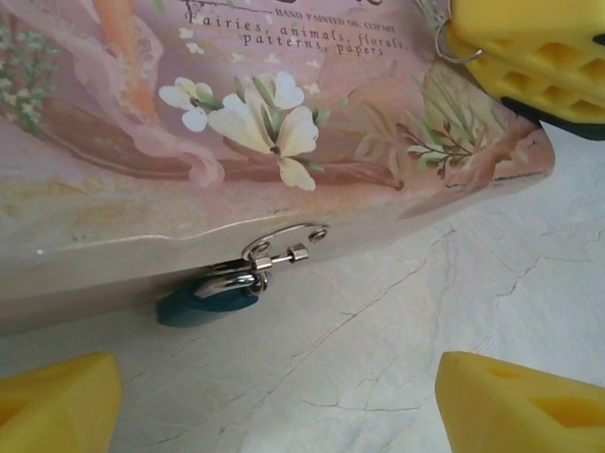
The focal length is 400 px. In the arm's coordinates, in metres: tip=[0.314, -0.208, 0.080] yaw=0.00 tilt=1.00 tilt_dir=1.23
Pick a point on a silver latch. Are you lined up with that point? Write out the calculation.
Silver latch: pixel (248, 273)
Going straight down, the gripper lands at: (199, 391)
Offset right in the picture ~ -0.008 m, ignoring height (the point only appears right of the landing spot because of the viewpoint)
Offset up in the picture ~ 0.024 m
Picture right, in the arm's axes = (cos(yaw), sin(yaw)) = (cos(0.00), sin(0.00)) = (1.000, 0.000)
Picture up, in the arm's axes = (-sin(yaw), cos(yaw)) = (0.000, 1.000)
Move = offset right * picture right + offset up * picture up = -0.008 * (1.000, 0.000) + 0.024 * (0.000, 1.000) = (-0.008, 0.024) m
New position = tip + move = (0.314, -0.208) + (-0.008, 0.024) = (0.306, -0.184) m
Distance to move = sqrt((-0.008)**2 + 0.024**2) = 0.025 m
Lined up (within 0.02 m)? 0.025 >= 0.02, so no
